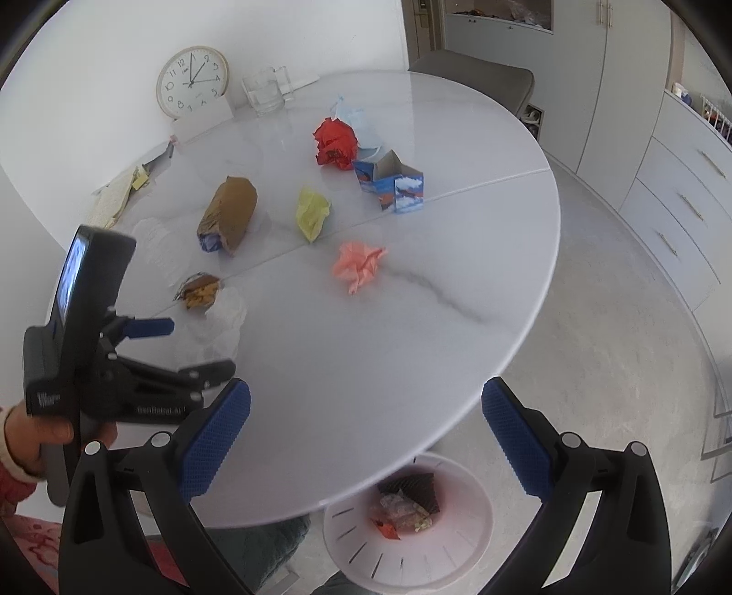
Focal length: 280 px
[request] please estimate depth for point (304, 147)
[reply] 42.6 cm
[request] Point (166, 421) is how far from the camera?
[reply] 12.9 cm
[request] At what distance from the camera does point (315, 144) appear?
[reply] 42.4 cm
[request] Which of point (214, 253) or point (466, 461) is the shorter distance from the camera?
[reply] point (214, 253)
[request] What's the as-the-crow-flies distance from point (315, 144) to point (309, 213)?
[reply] 21.5 cm
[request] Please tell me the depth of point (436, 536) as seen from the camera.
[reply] 41.6 cm
